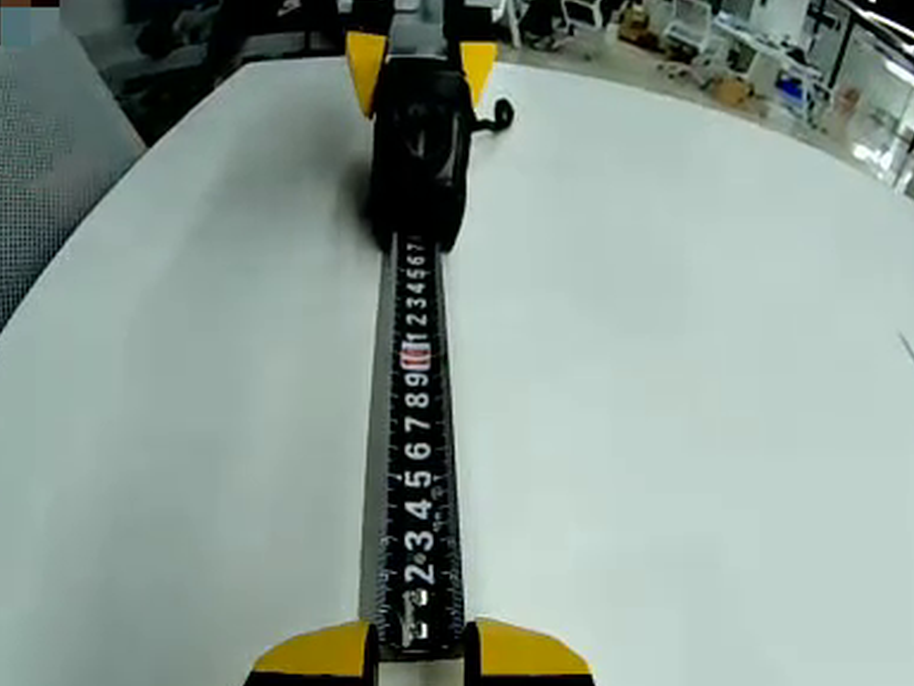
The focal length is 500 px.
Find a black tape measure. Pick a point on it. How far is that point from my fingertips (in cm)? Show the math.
Where the fingertips would meet: pixel (439, 606), depth ≈ 12.5 cm
Black tape measure: pixel (420, 580), depth ≈ 12.7 cm
Forward = object depth - fingertip depth = 12.7 - 12.5 = 0.2 cm
Right of the fingertips ≈ -0.5 cm
Down from the fingertips ≈ -0.8 cm
Distance = √(forward² + right² + down²) = √(0.2² + (-0.5)² + (-0.8)²) = 1.0 cm
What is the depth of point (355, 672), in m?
0.081
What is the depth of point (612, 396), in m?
0.189
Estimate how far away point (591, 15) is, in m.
2.936
